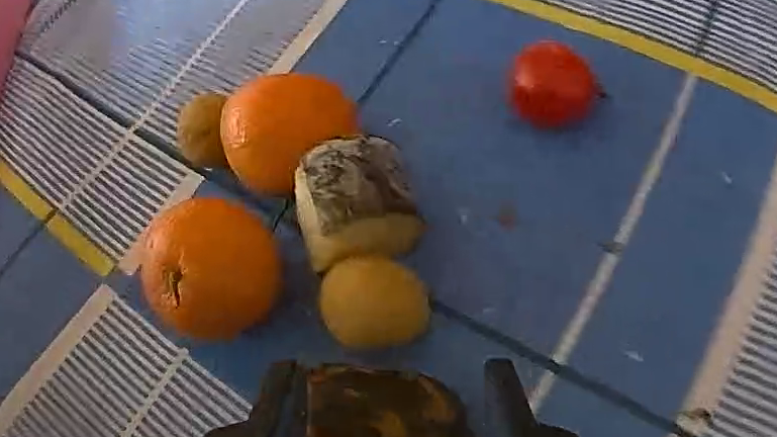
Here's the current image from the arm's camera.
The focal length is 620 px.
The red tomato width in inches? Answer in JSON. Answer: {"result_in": 1.1}
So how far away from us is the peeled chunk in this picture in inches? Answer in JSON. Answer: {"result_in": 6.2}
